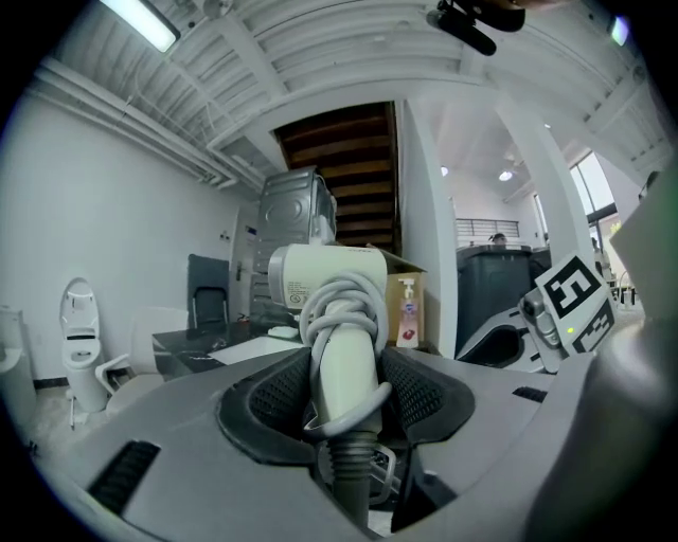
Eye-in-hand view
1. Tell me the distance from the viewpoint to the spot at pixel (424, 227).
1.07 m
2. When you look at this picture and think about how far things are from the camera, which would you say is nearer, the spot at pixel (194, 254) or the spot at pixel (230, 308)?
The spot at pixel (194, 254)
3. Does the spot at pixel (255, 165) or the spot at pixel (425, 130) sit farther from the camera?
The spot at pixel (255, 165)
